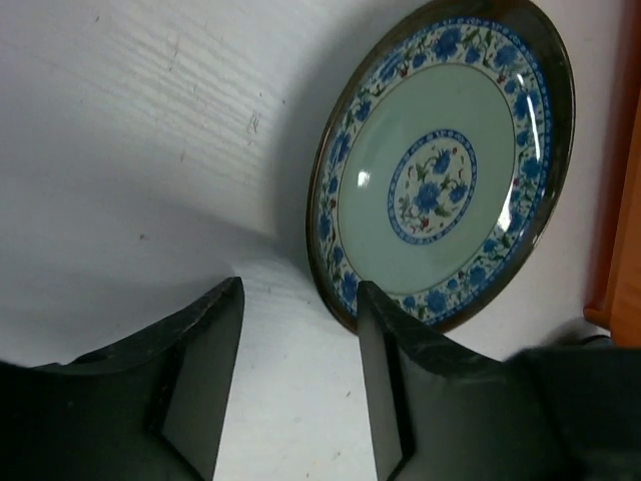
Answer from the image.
What's the depth of the teal plate at (446,170) in this frame (mm)?
177 millimetres.
How far do you reckon the teal plate at (446,170) is from point (391,184) (mm)?
31 millimetres.
Point (484,333) vs point (231,415): how much deeper into the scene is the first (mm)?
81 millimetres.
